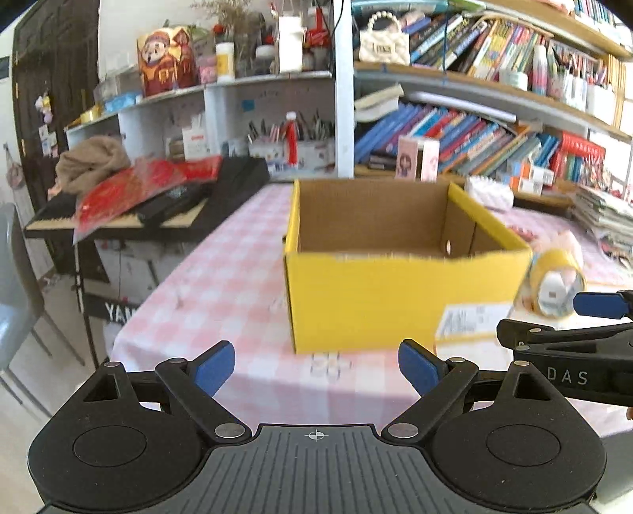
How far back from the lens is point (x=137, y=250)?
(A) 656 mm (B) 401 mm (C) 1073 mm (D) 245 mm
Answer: (C)
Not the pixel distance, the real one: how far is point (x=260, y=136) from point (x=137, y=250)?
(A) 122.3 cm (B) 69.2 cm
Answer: (B)
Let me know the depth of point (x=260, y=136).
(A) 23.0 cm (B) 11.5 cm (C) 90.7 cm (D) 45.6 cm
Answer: (C)
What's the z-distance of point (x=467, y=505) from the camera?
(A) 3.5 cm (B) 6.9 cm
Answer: (A)
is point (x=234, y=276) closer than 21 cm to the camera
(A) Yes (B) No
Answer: (B)
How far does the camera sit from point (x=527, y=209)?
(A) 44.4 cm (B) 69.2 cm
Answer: (B)
